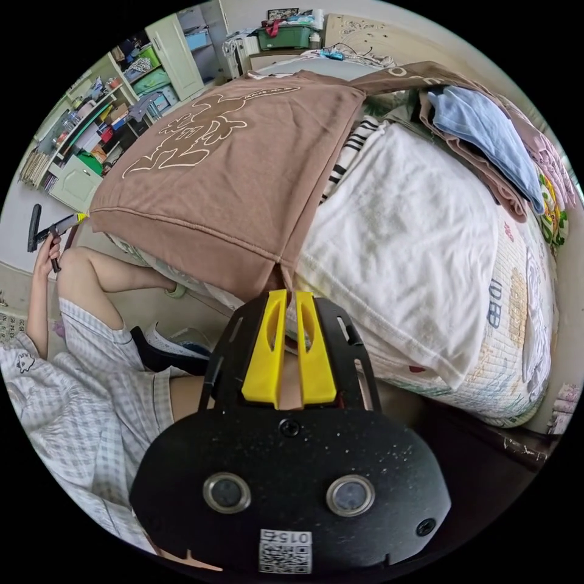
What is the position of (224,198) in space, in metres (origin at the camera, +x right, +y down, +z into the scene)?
(-0.086, -0.129, 0.197)

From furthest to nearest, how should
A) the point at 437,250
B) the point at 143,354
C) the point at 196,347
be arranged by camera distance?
the point at 196,347
the point at 143,354
the point at 437,250

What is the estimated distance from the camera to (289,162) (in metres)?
0.199

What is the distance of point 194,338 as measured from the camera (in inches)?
29.67

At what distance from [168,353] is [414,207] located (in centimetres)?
65.9

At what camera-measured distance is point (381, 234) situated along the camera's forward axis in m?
0.178

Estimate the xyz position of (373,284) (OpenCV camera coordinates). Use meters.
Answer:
(0.092, -0.012, 0.173)

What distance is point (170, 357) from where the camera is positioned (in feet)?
1.408

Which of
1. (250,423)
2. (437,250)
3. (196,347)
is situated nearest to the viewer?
(250,423)

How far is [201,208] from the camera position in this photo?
0.648 feet

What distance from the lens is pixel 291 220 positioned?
183 millimetres

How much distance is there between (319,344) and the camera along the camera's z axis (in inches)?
3.14

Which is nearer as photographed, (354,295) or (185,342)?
(354,295)

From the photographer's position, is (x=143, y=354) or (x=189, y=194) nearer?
(x=189, y=194)

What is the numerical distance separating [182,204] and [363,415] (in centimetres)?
29.0

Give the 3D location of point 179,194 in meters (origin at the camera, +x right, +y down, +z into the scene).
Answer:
(-0.167, -0.154, 0.205)

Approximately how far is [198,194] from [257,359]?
24.5 centimetres

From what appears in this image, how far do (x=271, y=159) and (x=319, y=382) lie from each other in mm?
271

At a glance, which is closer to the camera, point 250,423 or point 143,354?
point 250,423

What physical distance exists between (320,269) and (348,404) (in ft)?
0.483

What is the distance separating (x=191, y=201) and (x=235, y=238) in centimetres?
10.0

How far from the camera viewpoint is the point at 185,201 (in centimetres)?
20.1

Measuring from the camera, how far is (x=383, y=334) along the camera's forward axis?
0.178m
